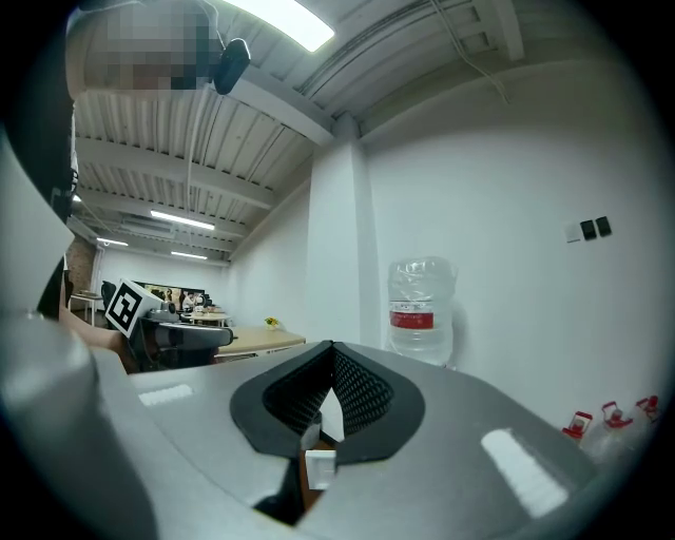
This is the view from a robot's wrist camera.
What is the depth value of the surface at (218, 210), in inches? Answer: 115
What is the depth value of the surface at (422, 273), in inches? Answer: 21
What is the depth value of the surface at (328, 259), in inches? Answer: 44
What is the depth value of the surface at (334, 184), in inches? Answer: 47
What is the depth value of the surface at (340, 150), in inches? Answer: 49
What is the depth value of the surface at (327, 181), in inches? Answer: 51
